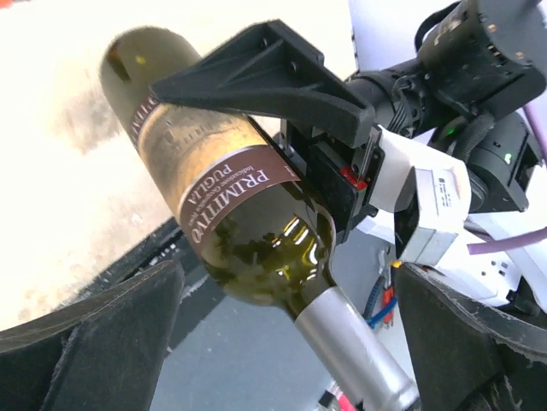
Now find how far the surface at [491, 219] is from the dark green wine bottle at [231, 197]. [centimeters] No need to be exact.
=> 23 cm
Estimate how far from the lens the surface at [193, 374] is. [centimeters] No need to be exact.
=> 48 cm
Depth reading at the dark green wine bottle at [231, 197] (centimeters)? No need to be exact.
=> 18 cm
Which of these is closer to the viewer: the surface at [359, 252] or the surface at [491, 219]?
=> the surface at [491, 219]
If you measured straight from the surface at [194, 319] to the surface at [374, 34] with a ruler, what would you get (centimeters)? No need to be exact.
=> 54 cm
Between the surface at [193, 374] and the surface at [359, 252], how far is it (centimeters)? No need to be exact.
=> 40 cm
